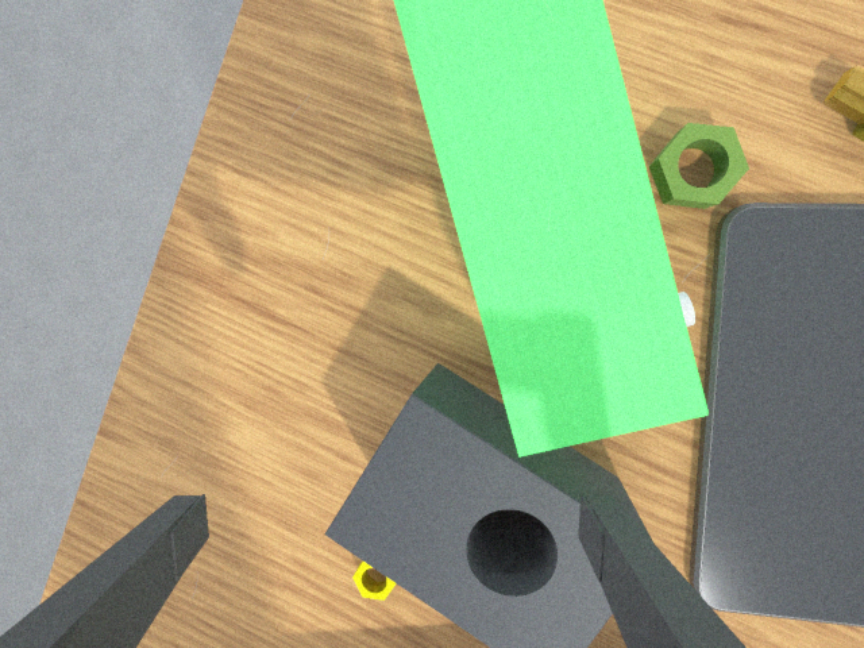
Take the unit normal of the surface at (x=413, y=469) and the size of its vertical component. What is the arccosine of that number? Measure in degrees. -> 0°
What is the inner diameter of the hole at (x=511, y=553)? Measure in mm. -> 27 mm
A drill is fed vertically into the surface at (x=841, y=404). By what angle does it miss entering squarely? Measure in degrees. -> 0°
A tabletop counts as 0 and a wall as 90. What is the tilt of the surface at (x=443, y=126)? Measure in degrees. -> 0°
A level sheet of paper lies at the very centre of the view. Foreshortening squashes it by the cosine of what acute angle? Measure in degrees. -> 10°
